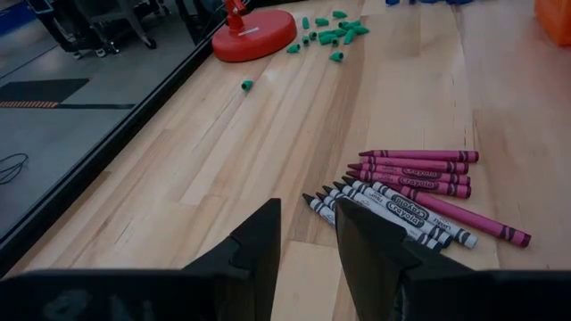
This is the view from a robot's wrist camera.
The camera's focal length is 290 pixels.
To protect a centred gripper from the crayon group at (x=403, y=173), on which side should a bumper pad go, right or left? Right
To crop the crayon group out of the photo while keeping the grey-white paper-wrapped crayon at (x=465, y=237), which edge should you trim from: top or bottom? Top
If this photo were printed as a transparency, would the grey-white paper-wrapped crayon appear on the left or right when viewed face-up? Right
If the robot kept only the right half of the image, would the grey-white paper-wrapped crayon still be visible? Yes
